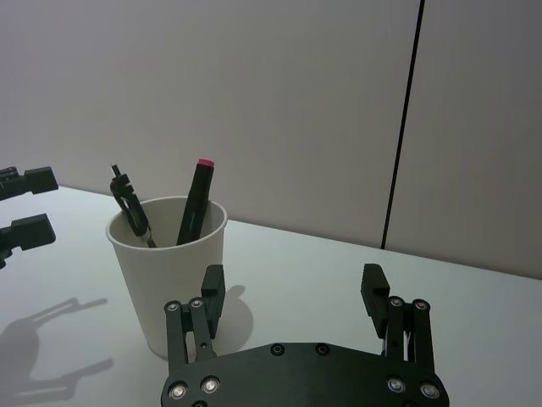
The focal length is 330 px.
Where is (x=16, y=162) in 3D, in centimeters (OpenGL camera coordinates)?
(-51.4, 8.3, -66.1)

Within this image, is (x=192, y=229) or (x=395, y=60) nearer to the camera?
(x=192, y=229)

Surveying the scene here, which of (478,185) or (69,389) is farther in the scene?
(478,185)

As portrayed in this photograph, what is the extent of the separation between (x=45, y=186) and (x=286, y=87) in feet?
0.92

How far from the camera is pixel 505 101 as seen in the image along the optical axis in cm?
33.5

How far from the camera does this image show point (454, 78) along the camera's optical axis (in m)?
0.34

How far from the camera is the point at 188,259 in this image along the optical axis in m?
0.23

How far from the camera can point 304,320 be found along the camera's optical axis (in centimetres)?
32.2

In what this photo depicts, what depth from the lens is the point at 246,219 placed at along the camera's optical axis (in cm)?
51.2

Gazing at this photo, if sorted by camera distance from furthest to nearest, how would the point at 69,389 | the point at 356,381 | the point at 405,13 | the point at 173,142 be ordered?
the point at 173,142, the point at 405,13, the point at 69,389, the point at 356,381

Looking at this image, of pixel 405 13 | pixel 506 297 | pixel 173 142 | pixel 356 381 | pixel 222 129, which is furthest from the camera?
pixel 173 142

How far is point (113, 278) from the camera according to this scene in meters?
0.38

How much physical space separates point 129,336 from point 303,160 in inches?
11.18

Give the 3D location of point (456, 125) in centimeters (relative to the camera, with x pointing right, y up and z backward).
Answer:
(20.0, 8.5, -36.0)

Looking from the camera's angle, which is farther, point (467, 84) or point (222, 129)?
point (222, 129)

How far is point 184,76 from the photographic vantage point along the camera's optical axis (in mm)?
455

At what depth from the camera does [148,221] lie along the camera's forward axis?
0.28 metres

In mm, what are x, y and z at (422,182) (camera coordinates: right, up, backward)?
(179, 25, -397)

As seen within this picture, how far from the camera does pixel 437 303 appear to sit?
0.35 meters

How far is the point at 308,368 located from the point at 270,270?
28.9 cm

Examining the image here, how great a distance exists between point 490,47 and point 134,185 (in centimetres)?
52.9

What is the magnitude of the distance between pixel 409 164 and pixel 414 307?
0.28m

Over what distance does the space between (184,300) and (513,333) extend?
30.7 centimetres
